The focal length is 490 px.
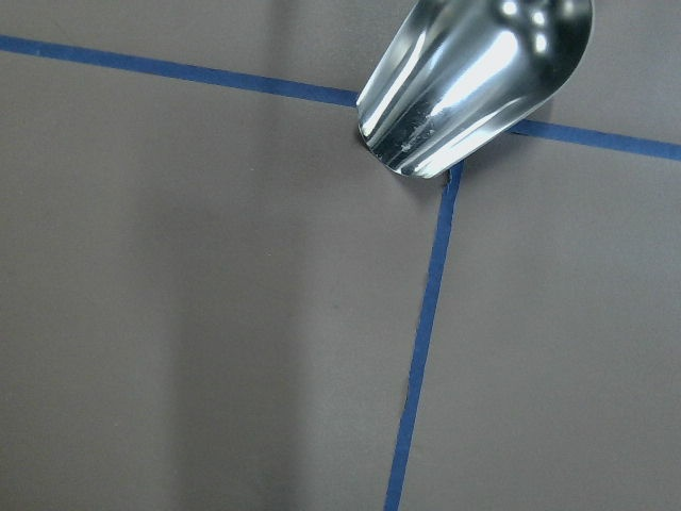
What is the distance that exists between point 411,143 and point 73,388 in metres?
0.288

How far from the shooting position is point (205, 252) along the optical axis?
1.106 ft

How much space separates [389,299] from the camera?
0.336 m

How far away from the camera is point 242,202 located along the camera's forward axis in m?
0.334

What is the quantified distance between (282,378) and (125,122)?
0.670ft

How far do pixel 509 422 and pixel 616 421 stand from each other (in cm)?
7.4

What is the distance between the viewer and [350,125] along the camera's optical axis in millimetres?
328

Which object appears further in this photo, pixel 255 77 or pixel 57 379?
pixel 57 379

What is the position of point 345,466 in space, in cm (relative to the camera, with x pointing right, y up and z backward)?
(0.2, -15.0, -34.7)

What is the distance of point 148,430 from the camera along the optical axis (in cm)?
34.9

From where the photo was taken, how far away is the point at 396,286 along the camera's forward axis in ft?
1.100

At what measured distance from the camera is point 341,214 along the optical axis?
33.3cm

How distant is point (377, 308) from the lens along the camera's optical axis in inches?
13.27

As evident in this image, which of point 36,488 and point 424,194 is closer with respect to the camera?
point 424,194

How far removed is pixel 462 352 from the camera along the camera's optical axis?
33.8 cm

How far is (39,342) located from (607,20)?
440 mm

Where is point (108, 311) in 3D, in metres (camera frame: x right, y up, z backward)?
(-0.163, -0.040, -0.342)

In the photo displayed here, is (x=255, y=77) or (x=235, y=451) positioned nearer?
(x=255, y=77)

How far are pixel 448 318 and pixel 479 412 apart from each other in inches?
2.73

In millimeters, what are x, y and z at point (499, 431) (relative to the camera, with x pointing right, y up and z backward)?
(109, -123, -342)

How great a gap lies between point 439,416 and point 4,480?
0.318m
